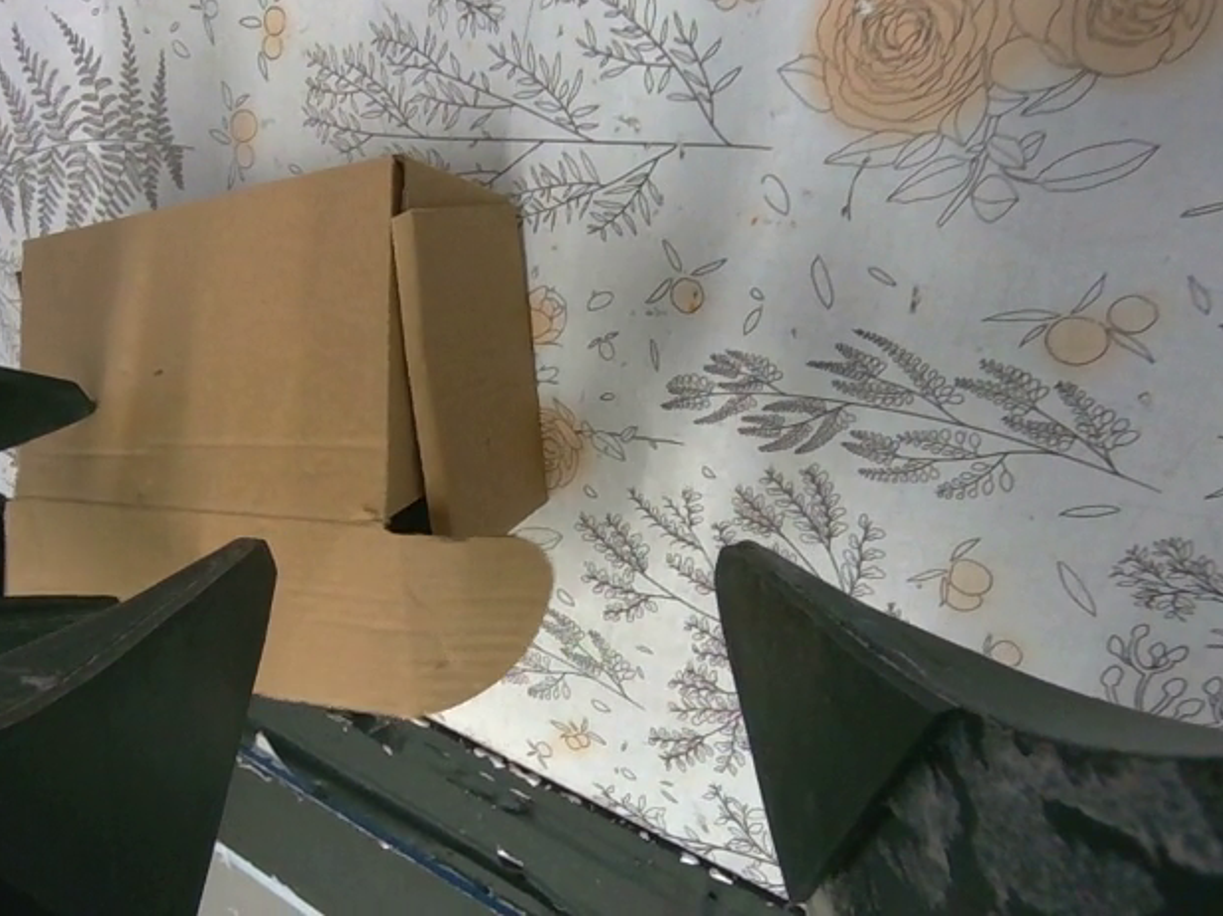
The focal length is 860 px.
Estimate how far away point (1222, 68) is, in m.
0.16
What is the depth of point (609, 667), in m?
0.27
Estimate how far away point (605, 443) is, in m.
0.25
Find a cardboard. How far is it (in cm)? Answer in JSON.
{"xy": [282, 322], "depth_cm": 22.7}
